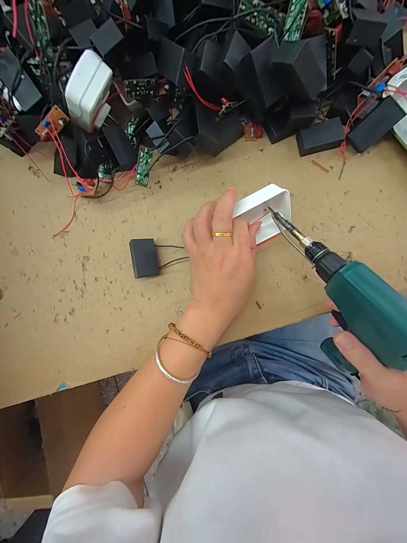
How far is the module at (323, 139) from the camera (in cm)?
26.2
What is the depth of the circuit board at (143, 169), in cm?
25.6
